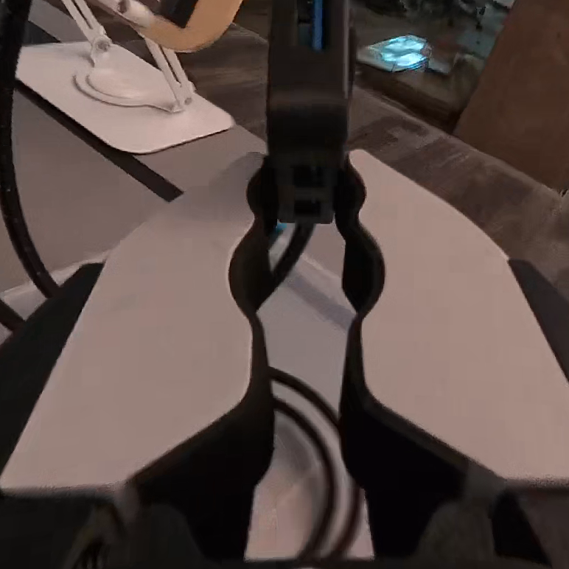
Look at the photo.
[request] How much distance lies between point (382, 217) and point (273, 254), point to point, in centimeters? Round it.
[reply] Roughly 30 centimeters in a straight line.
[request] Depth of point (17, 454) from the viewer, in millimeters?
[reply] About 72 millimeters from the camera.
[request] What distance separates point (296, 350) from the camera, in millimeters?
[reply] Close to 430 millimeters.
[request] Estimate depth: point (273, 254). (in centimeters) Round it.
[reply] Around 40 centimeters.
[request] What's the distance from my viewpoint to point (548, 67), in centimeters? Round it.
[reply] Point (548, 67) sits about 240 centimeters away.
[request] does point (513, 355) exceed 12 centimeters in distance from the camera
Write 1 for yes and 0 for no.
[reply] 0
